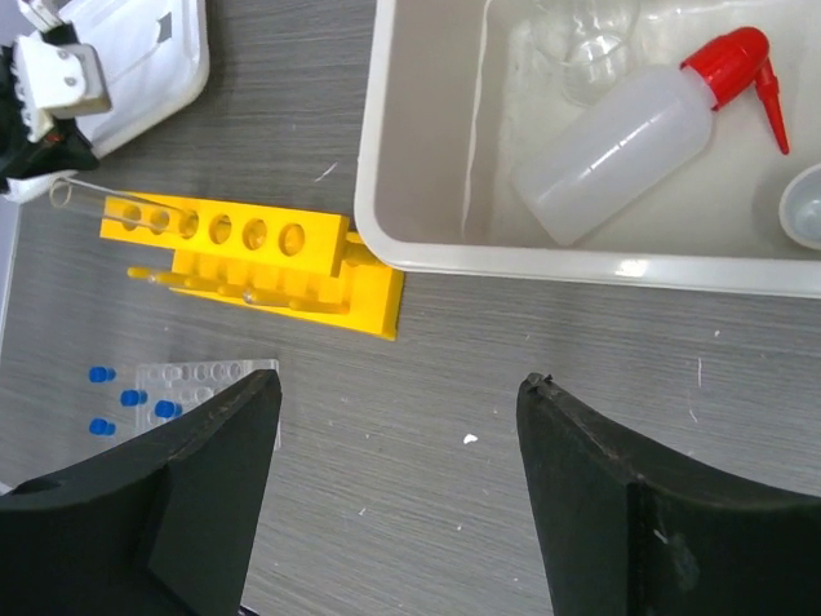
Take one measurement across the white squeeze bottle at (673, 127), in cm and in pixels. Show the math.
Physical span ~ 15.0 cm
Opposite edges: (518, 193), (777, 83)
Span in the image = sqrt((777 - 518)**2 + (193 - 83)**2) = 281 px
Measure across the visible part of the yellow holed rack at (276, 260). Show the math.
Physical span ~ 24.4 cm
Opposite edges: (104, 219), (401, 285)
Span in the image = sqrt((401 - 104)**2 + (285 - 219)**2) = 304 px
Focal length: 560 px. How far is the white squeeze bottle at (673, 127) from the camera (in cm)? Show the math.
Depth = focal length * physical span / span in the image = 560 * 15.0 / 281 = 29.9 cm
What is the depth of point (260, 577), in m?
0.47
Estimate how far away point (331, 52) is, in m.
0.46
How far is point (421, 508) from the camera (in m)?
0.41
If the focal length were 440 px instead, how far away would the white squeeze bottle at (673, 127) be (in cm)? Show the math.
Depth = focal length * physical span / span in the image = 440 * 15.0 / 281 = 23.5 cm
